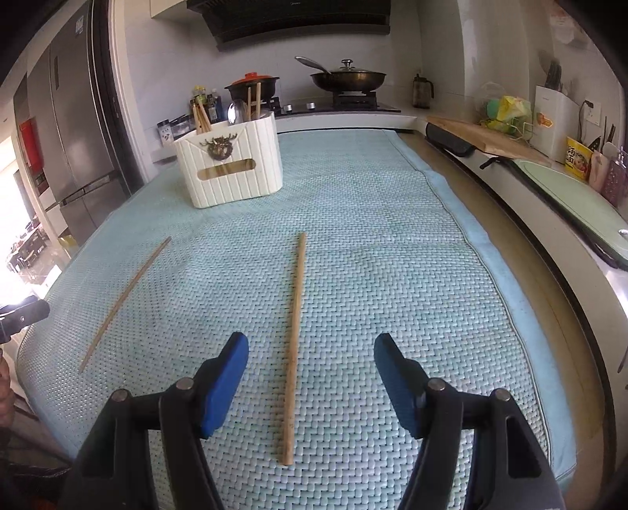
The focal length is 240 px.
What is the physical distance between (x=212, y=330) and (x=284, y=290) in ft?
0.245

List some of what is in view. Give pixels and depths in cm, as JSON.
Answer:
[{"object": "pan", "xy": [347, 78], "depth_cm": 68.6}, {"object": "cutting board", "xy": [486, 139], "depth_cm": 33.8}, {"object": "mat", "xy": [366, 261], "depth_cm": 23.3}]

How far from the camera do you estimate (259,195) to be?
36.6 centimetres

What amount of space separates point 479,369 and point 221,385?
173 millimetres

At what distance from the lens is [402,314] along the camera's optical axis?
0.608 feet

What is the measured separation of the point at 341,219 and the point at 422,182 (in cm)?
18.4

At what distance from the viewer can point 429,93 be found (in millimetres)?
826

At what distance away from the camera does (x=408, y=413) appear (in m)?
0.066

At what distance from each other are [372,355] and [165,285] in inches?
8.89

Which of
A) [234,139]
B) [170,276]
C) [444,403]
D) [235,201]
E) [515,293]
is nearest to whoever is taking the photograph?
[444,403]

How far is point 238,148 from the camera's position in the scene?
1.011ft

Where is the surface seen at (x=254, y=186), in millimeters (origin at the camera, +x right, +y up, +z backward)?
(-87, 133, -353)

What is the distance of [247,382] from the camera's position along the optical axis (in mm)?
156

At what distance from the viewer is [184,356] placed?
0.570ft

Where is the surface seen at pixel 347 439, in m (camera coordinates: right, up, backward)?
(0.023, -0.103, -0.121)

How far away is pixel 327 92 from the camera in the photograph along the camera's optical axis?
3.368ft

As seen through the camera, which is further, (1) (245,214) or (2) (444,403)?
(1) (245,214)

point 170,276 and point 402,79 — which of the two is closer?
point 170,276
